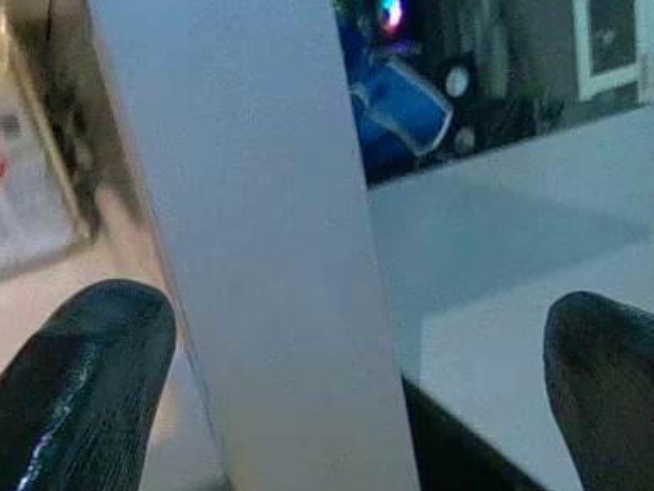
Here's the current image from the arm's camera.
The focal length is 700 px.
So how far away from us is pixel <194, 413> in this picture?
309 mm
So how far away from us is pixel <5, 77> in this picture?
546 mm
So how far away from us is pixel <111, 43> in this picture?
261 mm
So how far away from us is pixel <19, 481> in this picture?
60 mm
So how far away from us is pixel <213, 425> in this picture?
316 mm
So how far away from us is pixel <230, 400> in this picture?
316 mm
